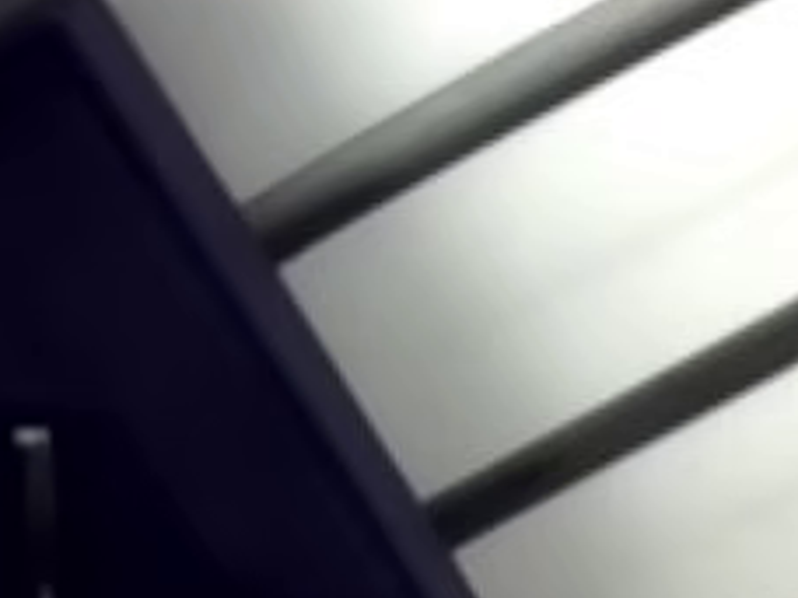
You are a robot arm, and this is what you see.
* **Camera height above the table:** 16.5 cm.
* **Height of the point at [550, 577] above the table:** 0.0 cm.
